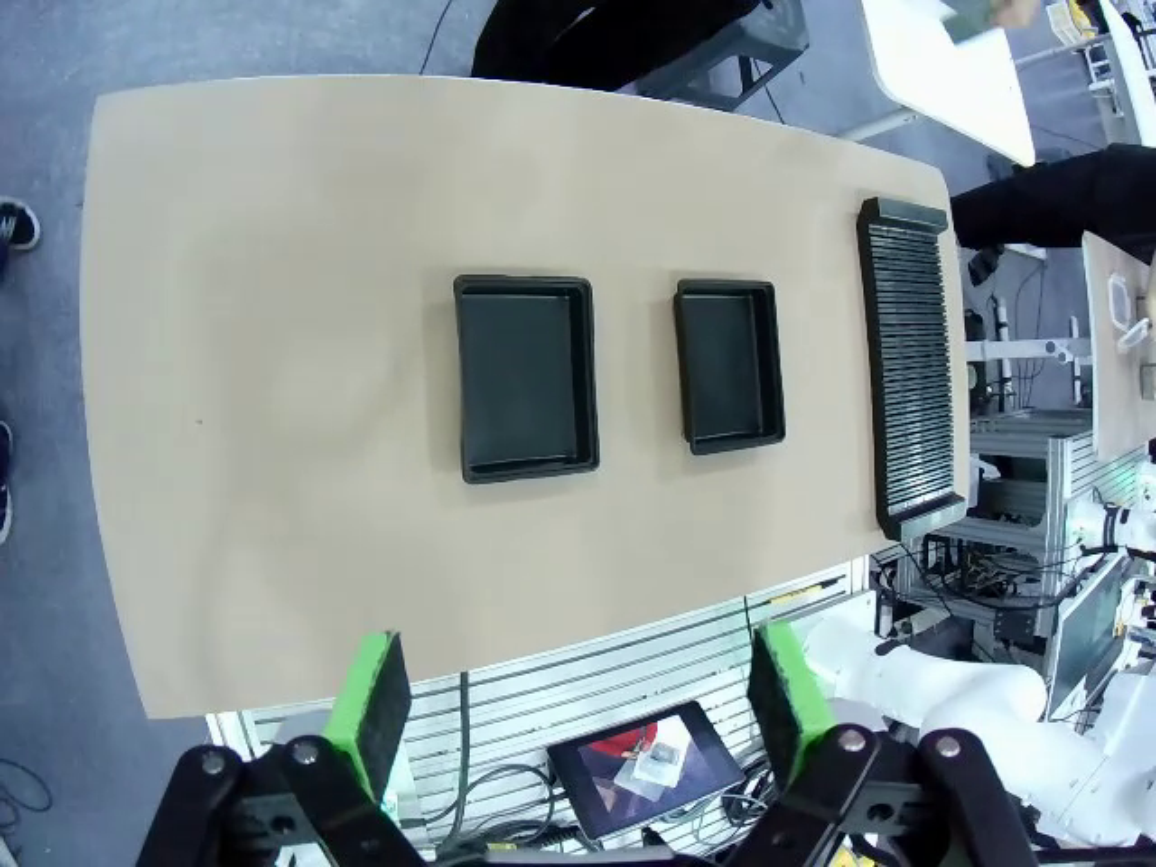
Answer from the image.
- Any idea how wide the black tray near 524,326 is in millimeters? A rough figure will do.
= 127
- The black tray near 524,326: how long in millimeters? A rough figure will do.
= 191
